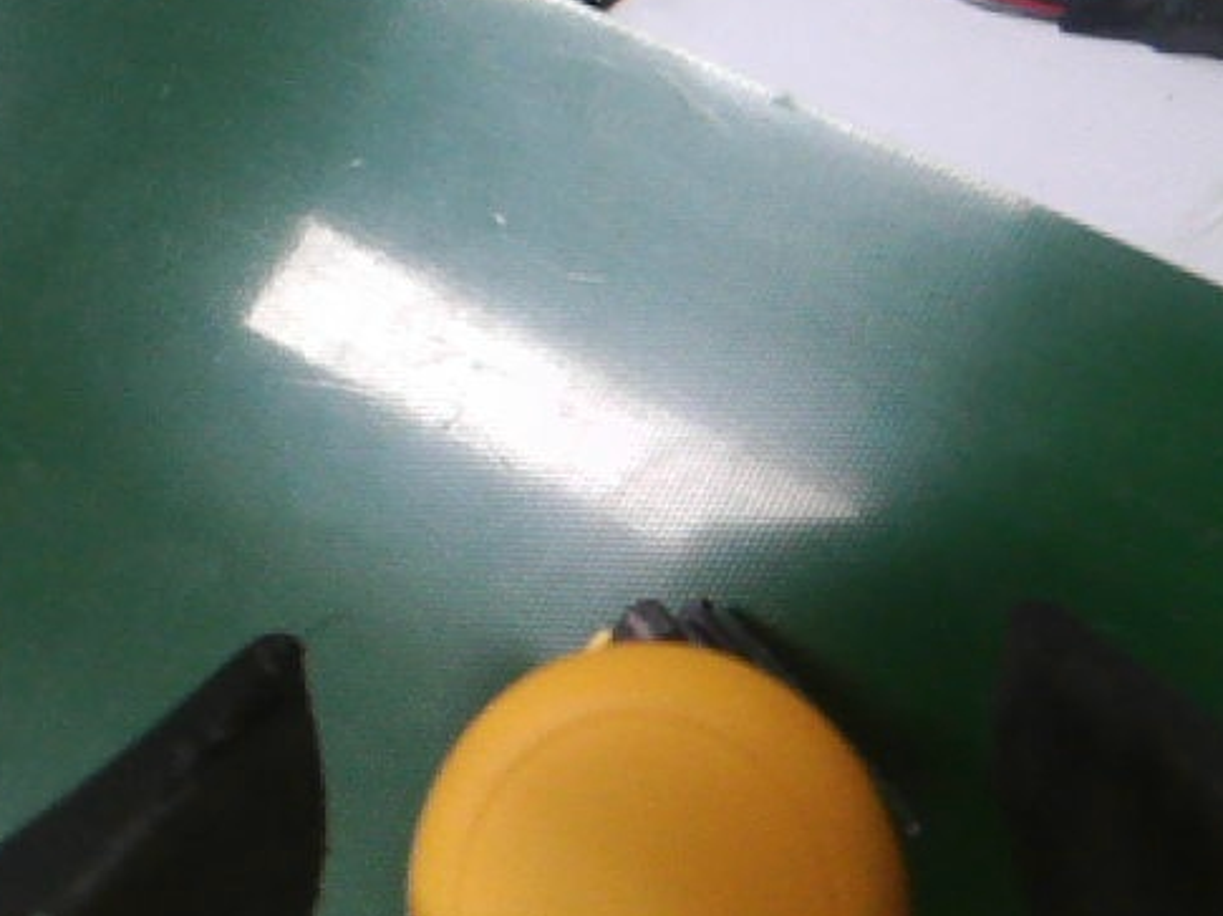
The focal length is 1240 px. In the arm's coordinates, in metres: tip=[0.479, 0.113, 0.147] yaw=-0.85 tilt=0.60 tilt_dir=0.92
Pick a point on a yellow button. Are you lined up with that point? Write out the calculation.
Yellow button: pixel (656, 836)
Going straight down, the gripper lands at: (671, 718)
Gap right in the image ≈ 0.000 m
Gap up in the image ≈ -0.009 m
Image right, in the arm's axes = (cos(yaw), sin(yaw)) = (cos(-0.85), sin(-0.85)) = (0.660, -0.751)
Image up, in the arm's axes = (-sin(yaw), cos(yaw)) = (0.751, 0.660)
Move = gap right × image right + gap up × image up = 0.000 × (0.660, -0.751) + (-0.009) × (0.751, 0.660) = (-0.007, -0.006) m
New position = tip + move = (0.479, 0.113) + (-0.007, -0.006) = (0.472, 0.107) m
Length of the move = √((-0.007)² + (-0.006)²) = 0.009 m
Lined up (within 0.02 m)? 0.009 < 0.02, so yes
